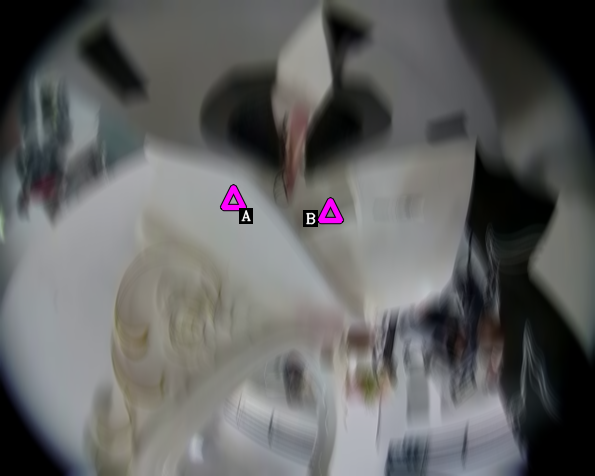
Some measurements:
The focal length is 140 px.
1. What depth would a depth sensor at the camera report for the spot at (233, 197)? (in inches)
~4.6 in
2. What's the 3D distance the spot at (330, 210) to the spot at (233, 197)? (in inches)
~4.4 in
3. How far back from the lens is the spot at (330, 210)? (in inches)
~6.7 in
